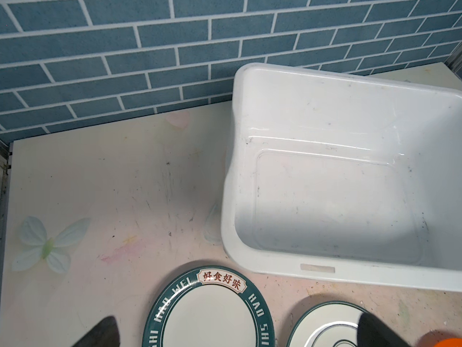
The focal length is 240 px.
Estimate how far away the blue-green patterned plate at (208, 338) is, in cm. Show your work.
Actual span ~ 17.8 cm
Edge pixels: (145, 323), (272, 323)
Span in the image = 272 - 145 = 127 px
Depth = focal length * actual span / span in the image = 240 * 17.8 / 127 = 33.6 cm
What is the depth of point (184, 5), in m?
0.39
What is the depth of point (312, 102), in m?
0.45
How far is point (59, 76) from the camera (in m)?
0.41
